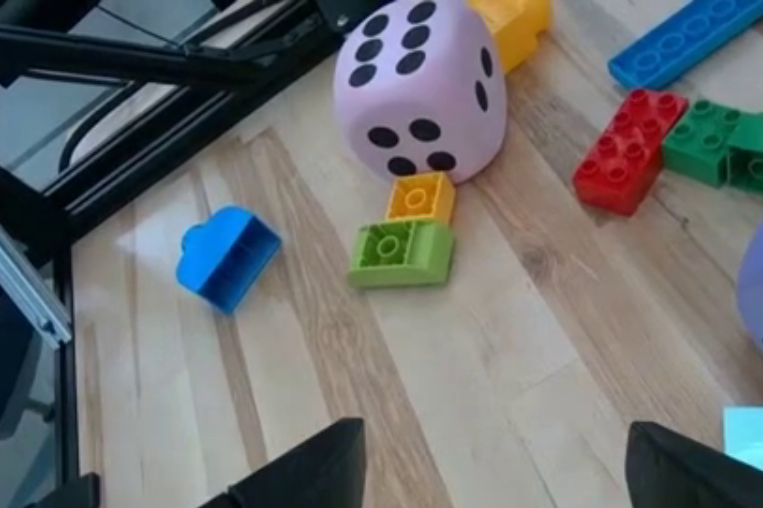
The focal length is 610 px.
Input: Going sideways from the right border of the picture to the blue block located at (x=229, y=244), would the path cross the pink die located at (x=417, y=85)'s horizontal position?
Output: yes
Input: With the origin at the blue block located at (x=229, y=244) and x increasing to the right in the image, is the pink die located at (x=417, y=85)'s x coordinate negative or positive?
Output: positive
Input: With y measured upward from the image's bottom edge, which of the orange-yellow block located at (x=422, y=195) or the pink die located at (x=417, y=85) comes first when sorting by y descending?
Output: the pink die
